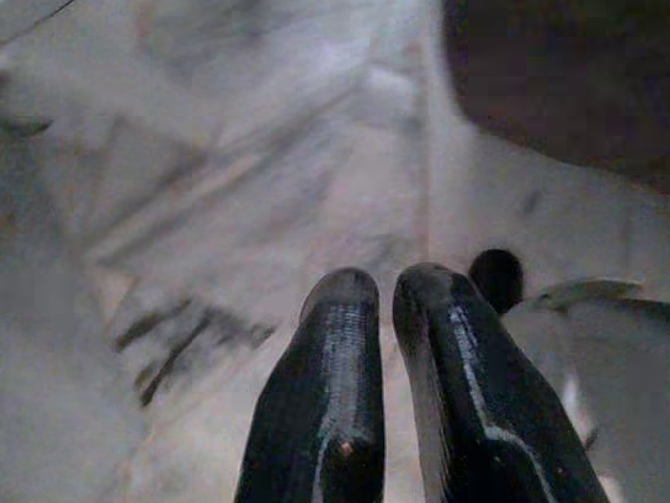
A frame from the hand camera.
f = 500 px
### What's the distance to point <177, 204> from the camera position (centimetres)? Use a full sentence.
Looking through the camera, point <177, 204> is about 69.3 centimetres away.

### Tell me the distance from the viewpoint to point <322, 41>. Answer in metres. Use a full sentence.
The camera is separated from point <322, 41> by 0.655 metres.

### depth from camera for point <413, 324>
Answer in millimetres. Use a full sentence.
Measured from the camera, point <413, 324> is 84 millimetres away.

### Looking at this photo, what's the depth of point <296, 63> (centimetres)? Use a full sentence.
The estimated depth of point <296, 63> from the camera is 66.0 centimetres.

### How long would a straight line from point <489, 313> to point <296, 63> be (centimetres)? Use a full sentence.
In the real scene, point <489, 313> and point <296, 63> are separated by 64.3 centimetres, point to point.

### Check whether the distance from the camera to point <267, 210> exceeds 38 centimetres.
Yes.

